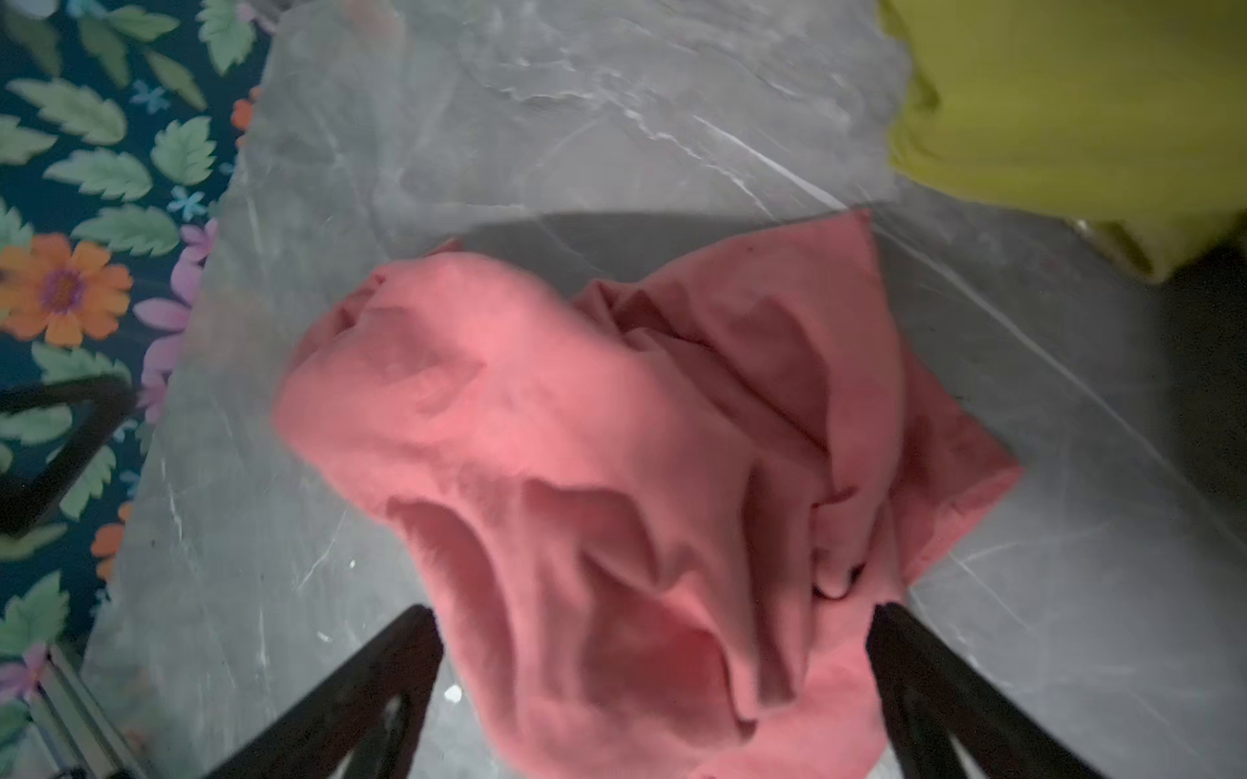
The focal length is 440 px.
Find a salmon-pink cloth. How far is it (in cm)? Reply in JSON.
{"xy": [803, 480], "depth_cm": 14.0}
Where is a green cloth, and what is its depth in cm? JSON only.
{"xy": [1075, 109], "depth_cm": 12.1}
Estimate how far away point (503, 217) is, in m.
0.305
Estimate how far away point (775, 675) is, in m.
0.130
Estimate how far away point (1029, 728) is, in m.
0.060
